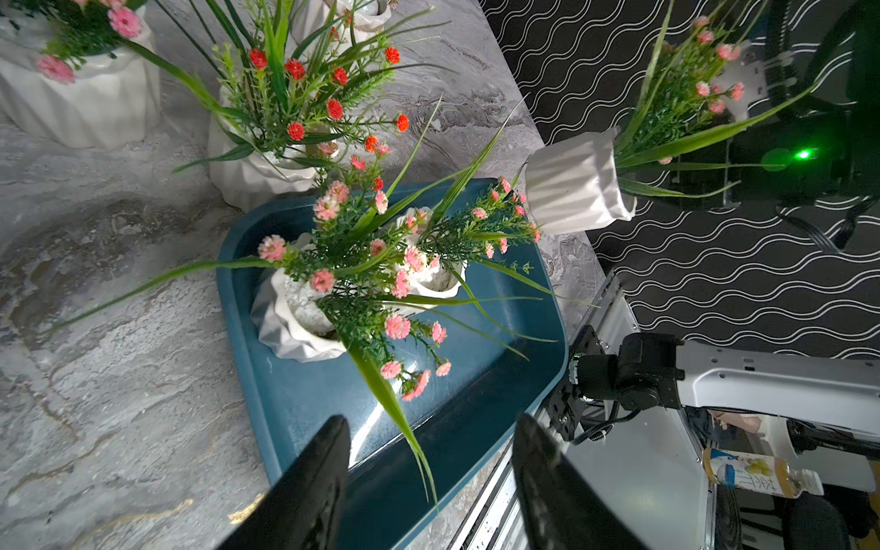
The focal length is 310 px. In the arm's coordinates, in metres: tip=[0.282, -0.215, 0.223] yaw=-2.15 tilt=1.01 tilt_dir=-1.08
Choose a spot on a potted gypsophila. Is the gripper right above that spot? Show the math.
Potted gypsophila: at (96, 71)
Spot straight below the gripper: (281, 407)
Error right in the image ≈ -0.142 m
Error up in the image ≈ 0.171 m
Image right, in the arm's axes = (cos(yaw), sin(yaw)) = (cos(-2.15), sin(-2.15)) = (-0.547, -0.837)
Image up, in the arm's axes = (-sin(yaw), cos(yaw)) = (0.837, -0.547)
Move = error right × image right + error up × image up = -0.142 × (-0.547, -0.837) + 0.171 × (0.837, -0.547) = (0.221, 0.025) m
Target = tip + move = (0.282, -0.215) + (0.221, 0.025) = (0.503, -0.190) m
Distance to move = √(0.221² + 0.025²) = 0.222 m
Lined up (within 0.02 m)? 0.222 ≥ 0.02, so no
